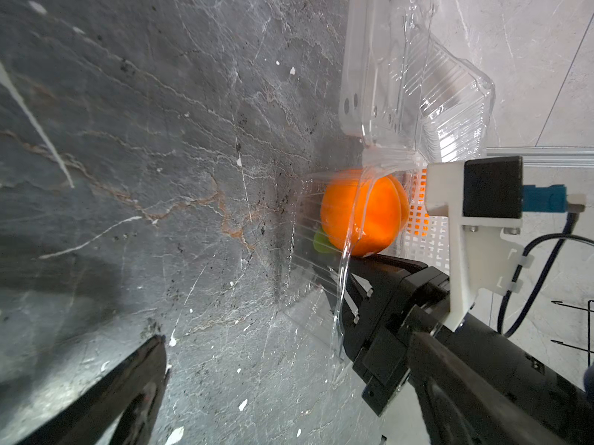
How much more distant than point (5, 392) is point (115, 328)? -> Approx. 2.3 cm.
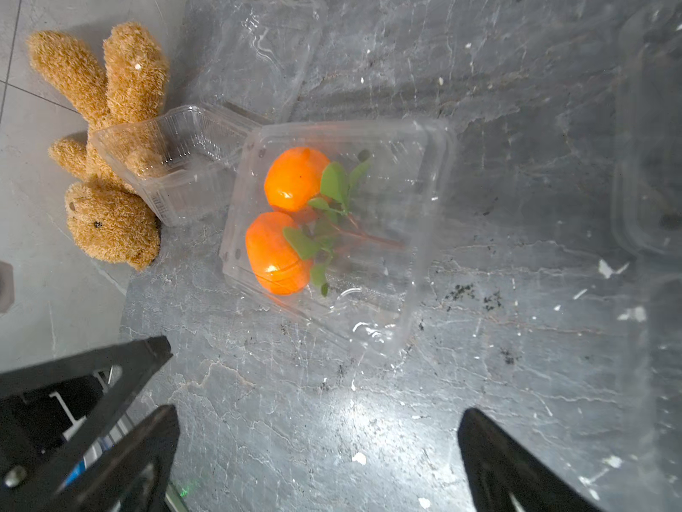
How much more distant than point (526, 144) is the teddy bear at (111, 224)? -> Approx. 18.3 cm.
